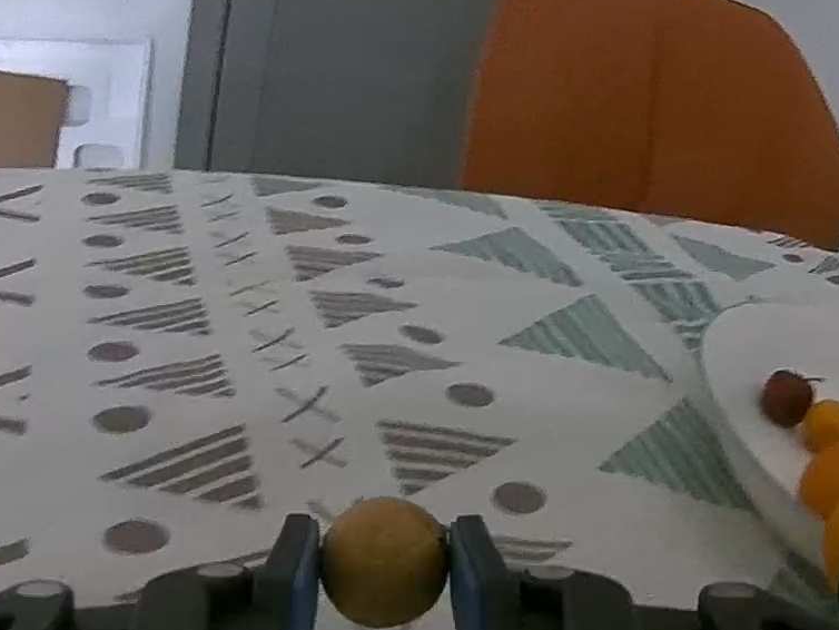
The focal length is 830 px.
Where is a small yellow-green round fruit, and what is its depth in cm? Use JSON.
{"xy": [382, 548], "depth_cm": 13.7}
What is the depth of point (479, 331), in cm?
36.1
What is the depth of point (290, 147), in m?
1.687
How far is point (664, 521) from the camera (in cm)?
27.5
